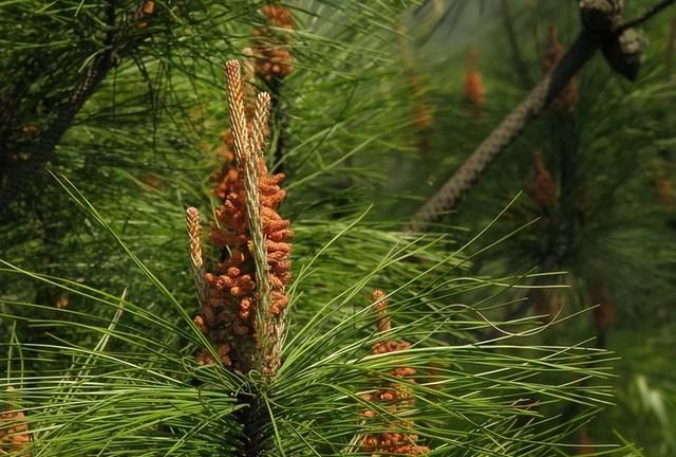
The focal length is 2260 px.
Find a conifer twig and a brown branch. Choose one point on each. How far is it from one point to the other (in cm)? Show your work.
Conifer twig: pixel (196, 253), depth: about 106.7 cm
Brown branch: pixel (506, 132), depth: about 165.0 cm
Difference in the image plane: about 20.6 cm
Depth difference = 165.0 - 106.7 = 58.3 cm
Distance = sqrt(difference in the image plane^2 + depth difference^2) = sqrt(20.6^2 + 58.3^2) = 61.8 cm
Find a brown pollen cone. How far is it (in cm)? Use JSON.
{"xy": [241, 245], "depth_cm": 107.1}
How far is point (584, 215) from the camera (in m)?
2.099
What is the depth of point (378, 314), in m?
1.100
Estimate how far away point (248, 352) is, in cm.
107.5
